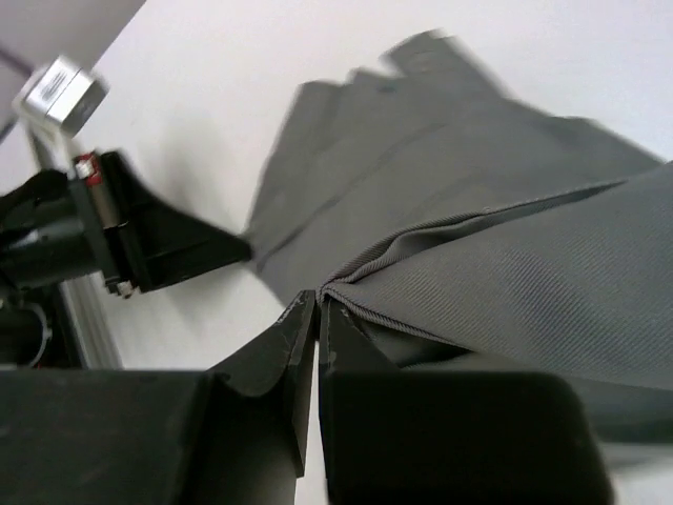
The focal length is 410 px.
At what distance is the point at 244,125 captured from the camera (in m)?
0.371

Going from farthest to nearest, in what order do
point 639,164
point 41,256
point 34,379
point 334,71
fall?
point 334,71
point 41,256
point 639,164
point 34,379

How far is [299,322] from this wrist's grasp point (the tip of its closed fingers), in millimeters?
38

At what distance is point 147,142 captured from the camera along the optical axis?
1.412ft

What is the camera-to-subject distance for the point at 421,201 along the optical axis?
10.57 inches

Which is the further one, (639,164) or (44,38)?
(44,38)

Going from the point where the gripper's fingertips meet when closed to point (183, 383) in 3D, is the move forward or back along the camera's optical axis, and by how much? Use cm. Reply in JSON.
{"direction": "back", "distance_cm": 11.3}

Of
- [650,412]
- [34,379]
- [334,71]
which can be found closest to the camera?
[34,379]

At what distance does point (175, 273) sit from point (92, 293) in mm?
192

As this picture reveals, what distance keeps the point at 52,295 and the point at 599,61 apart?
543 millimetres

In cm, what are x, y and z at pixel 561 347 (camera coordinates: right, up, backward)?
(9.1, -3.6, -16.6)

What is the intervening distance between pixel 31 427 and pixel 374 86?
0.314m

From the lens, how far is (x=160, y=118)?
0.427 m

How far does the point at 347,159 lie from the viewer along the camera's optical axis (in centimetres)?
30.2

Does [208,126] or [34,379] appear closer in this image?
[34,379]

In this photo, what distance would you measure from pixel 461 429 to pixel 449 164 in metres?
0.252

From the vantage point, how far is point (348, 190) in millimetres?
297

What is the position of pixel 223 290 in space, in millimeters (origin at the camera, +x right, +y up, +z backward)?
(-98, -28, -354)

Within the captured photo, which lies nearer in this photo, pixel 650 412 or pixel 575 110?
pixel 650 412

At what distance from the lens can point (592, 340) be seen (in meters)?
0.161

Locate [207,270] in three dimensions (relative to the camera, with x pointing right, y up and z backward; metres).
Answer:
(-0.101, -0.009, -0.322)

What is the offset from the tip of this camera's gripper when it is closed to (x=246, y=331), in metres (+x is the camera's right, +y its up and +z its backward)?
(-0.067, -0.043, -0.186)

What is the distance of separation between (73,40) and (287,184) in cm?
38.6

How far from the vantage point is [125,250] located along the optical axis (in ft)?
0.935

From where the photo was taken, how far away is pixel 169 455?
0.034m

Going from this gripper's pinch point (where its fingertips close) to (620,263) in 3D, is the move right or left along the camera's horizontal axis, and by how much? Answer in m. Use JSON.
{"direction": "right", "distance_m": 0.122}

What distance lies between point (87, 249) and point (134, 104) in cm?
24.4
